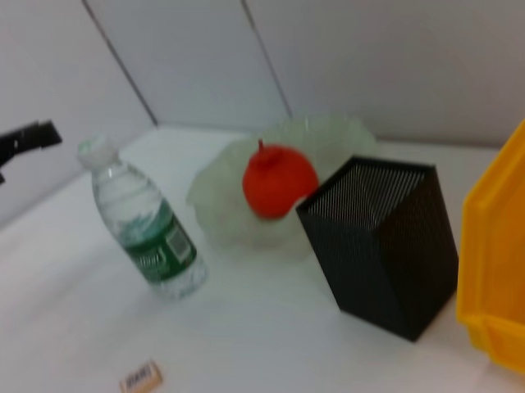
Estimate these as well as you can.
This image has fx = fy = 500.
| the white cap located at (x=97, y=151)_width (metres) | 0.03 |
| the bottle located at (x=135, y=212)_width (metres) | 0.06 |
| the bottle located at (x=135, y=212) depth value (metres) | 0.45 |
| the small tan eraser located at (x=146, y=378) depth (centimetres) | 41 |
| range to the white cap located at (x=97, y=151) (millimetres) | 427 |
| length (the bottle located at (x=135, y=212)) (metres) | 0.18 |
